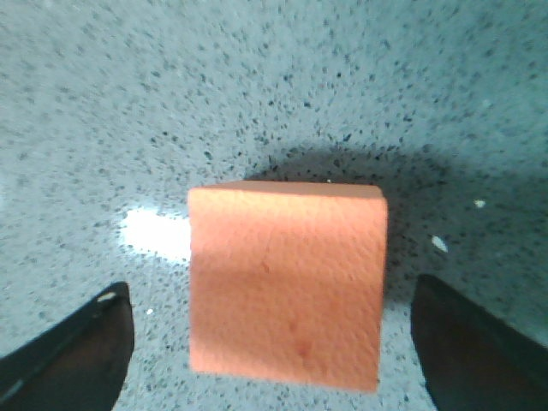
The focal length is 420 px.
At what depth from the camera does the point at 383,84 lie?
173 mm

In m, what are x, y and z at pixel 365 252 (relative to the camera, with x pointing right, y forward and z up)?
(0.026, 0.119, -0.016)

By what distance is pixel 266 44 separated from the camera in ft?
0.59

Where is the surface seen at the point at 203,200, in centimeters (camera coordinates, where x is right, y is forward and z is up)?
(-2.1, 12.7, -0.2)

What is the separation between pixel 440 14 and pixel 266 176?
0.310ft

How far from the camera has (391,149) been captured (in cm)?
17.5

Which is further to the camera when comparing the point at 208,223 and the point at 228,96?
the point at 228,96

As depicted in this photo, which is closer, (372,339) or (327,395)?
(372,339)

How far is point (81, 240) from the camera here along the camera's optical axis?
0.677 feet

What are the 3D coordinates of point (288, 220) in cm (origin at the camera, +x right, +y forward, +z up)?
(0.5, 12.2, -0.7)

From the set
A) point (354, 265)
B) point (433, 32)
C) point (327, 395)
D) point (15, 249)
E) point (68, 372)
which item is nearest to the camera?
point (68, 372)

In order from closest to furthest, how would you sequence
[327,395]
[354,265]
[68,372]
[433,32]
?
1. [68,372]
2. [354,265]
3. [433,32]
4. [327,395]

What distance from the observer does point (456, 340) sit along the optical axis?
9.2 cm

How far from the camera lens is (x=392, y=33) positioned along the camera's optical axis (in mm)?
170

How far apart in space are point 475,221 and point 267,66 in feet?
0.35

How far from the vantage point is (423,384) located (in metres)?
0.18

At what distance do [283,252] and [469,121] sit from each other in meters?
0.10

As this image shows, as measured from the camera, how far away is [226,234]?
0.416 feet

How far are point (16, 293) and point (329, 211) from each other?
0.592 feet

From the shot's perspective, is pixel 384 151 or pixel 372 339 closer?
pixel 372 339

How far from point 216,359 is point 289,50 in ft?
0.41

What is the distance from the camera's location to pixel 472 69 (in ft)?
0.55

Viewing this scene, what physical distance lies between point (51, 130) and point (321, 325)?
160 millimetres
